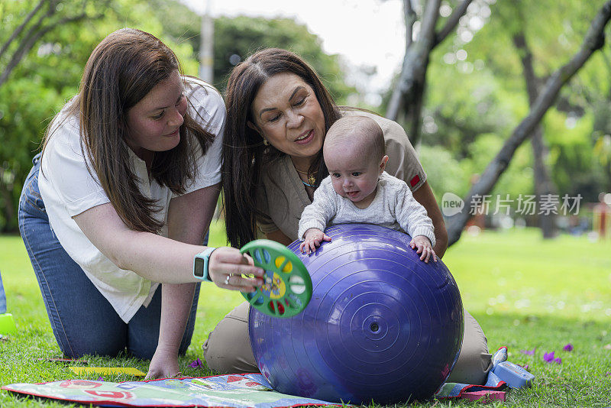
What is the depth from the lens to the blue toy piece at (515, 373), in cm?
345.7
